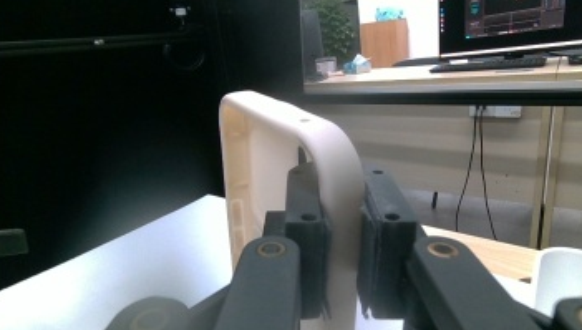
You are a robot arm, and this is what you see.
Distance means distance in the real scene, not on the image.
Straight-line distance, the point at 106,60 to the point at 468,40: 1.50 m.
The extra depth of the point at 468,40 over the point at 106,60 is 0.27 m.
When the point at 430,206 and the point at 365,231 are compared by distance to the camera, the closer is the point at 365,231.
The distance of the point at 430,206 from the point at 365,231 is about 1.89 m.
From the camera's viewpoint, the farther of the point at 465,256 and the point at 40,309 is the point at 40,309.
The depth of the point at 244,50 is 1.53 m.
